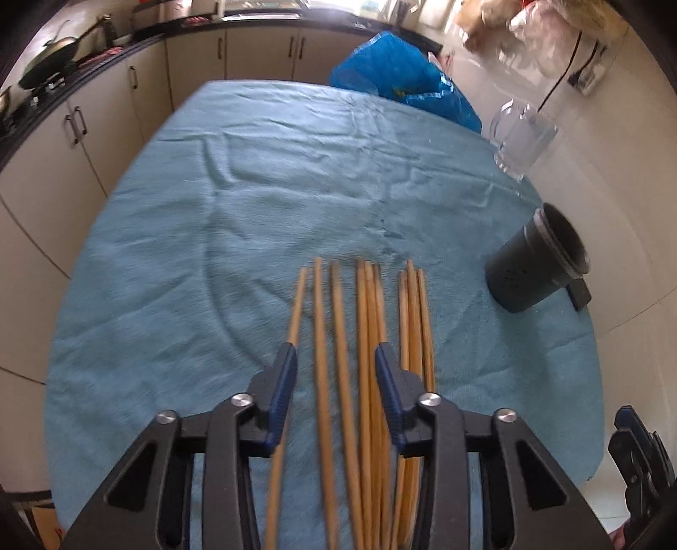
Question: Give the depth of the blue-clothed worktop at 211,220 relative to the camera. Round it.
Answer: 21 cm

Question: For this image, is the camera closer to the spot at 315,266 or not, when compared with the spot at 215,365?
Answer: nope

Question: Measure how much further back the spot at 348,233 is relative to the chopsticks at 368,321. Round it.
Answer: 4 cm

